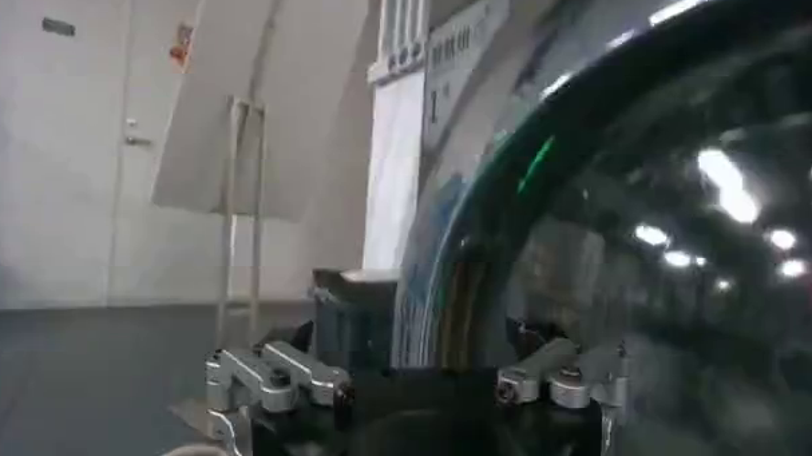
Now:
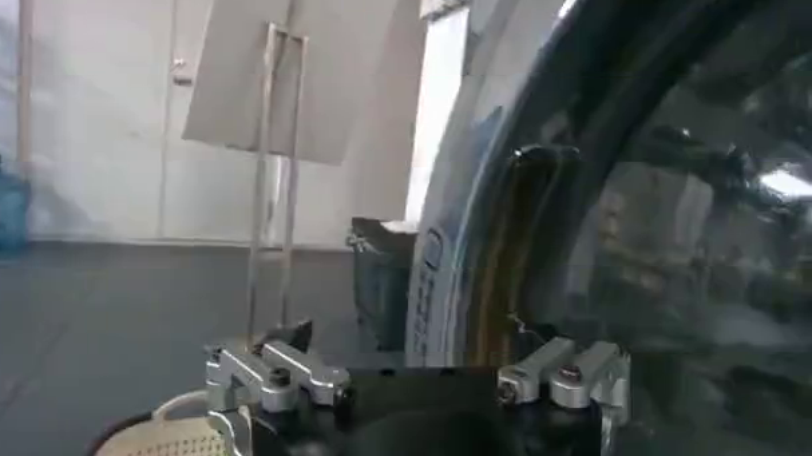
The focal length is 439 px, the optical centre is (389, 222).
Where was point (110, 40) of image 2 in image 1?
[59, 104]
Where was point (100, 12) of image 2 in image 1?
[50, 77]
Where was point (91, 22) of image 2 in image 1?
[39, 86]
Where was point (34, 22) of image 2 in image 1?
out of view
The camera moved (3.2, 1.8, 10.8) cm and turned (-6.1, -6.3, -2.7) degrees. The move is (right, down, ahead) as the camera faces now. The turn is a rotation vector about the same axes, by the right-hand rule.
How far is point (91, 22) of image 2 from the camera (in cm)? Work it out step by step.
In image 1: (39, 86)
Lens distortion: small
Corrected for the turn = (39, 86) rotated by (6.1, 6.3, 2.7) degrees = (107, 31)
Shift in x = 107 - 91 = 16 px
Pixels from centre = 107 - 389 = -282 px
Depth = (focal length * move right - pixels from centre * move ahead) / shift = (439 * 3.2 - (-282) * 10.8) / 16 = (1404.8 - (-3045.6)) / 16 = 4450.4 / 16 = 278.1 cm
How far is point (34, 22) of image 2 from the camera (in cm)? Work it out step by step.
In image 1: out of view, so can't triangulate
Depth by eye: about 271.2 cm
